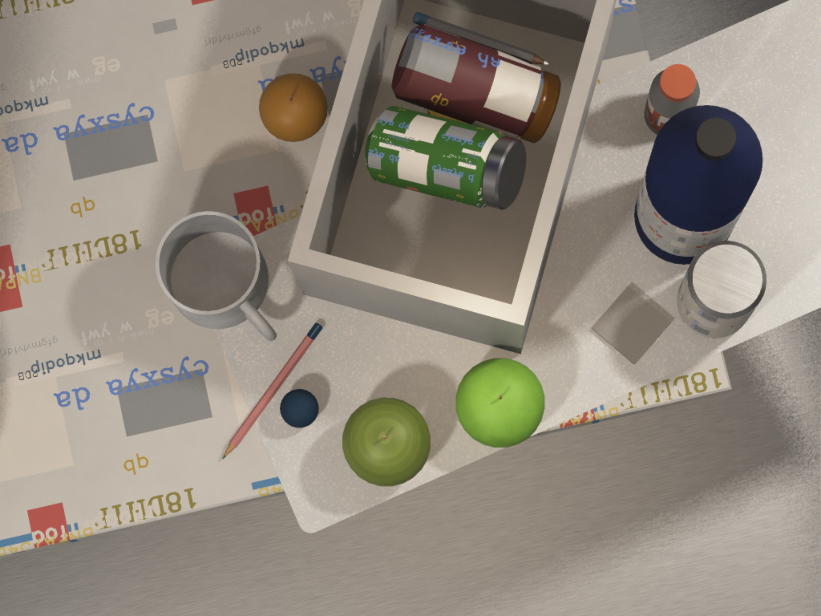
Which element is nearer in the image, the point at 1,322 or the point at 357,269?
the point at 357,269

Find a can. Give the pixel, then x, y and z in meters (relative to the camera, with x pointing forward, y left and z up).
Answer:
[721, 289], at (2.047, -0.258, 0.016)

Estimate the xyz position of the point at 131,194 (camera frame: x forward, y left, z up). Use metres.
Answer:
(2.201, 0.250, 0.101)

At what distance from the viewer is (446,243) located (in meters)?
2.182

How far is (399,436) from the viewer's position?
2090 millimetres

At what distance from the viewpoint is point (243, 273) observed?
2.182 metres

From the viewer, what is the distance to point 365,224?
2.186 m

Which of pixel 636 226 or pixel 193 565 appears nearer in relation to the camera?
pixel 636 226

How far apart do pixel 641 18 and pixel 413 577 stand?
71.3cm

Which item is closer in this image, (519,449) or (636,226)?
(636,226)

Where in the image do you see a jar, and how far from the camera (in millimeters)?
(475,83), 2048 millimeters

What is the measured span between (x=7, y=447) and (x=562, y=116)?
1.876ft

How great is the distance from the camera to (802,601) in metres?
2.807

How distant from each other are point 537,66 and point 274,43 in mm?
271

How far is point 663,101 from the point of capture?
2.100 m

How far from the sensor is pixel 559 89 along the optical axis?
207.0cm

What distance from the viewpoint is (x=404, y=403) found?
2113mm

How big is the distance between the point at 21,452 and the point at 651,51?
1064mm

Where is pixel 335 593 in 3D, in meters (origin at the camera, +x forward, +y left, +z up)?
(2.825, 0.086, -0.328)
